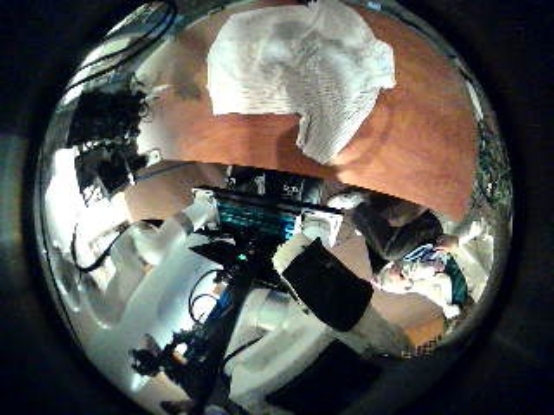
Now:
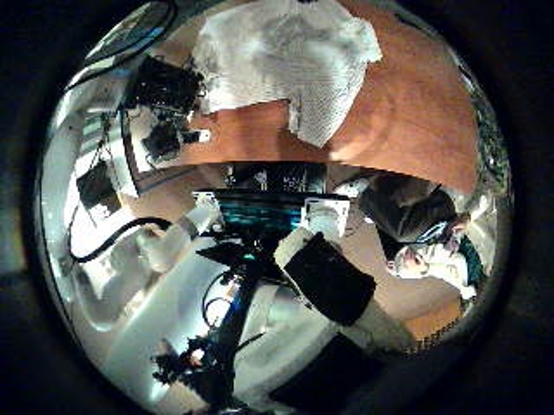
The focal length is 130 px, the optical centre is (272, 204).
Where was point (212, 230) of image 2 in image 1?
[206, 228]
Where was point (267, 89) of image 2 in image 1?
[279, 100]
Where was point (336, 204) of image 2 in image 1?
[330, 218]
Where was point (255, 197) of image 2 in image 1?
[253, 201]
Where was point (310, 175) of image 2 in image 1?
[307, 184]
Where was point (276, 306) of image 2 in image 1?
[266, 309]
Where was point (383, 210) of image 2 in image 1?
[373, 226]
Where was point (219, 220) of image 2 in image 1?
[214, 219]
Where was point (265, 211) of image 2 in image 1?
[261, 215]
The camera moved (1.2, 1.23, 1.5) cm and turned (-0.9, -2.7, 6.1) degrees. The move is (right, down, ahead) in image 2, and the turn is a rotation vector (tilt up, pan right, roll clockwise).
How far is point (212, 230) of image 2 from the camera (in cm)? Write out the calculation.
Match in image 1: (206, 228)
Lens distortion: small
Corrected for the turn = (206, 228) rotated by (0.9, 2.7, -6.1) degrees = (216, 232)
Parallax in x = 216 - 212 = 4 px, too small to triangulate
Estimated depth: about 55.3 cm
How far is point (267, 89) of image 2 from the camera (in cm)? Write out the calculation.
Match in image 1: (279, 100)
Lens distortion: too large to triangulate
Estimated depth: about 21.3 cm
